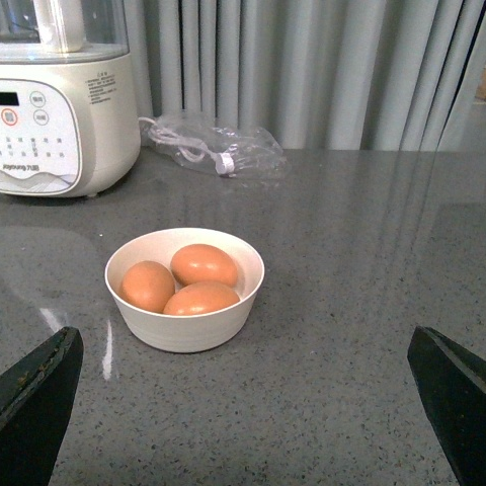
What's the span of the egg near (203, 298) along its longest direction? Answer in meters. Roughly 0.049 m.
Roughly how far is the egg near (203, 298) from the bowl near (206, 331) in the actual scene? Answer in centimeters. Roughly 2.3 cm.
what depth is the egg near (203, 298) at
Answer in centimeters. Roughly 27.5 cm.
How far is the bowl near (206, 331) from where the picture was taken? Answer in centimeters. Roughly 26.8 cm.
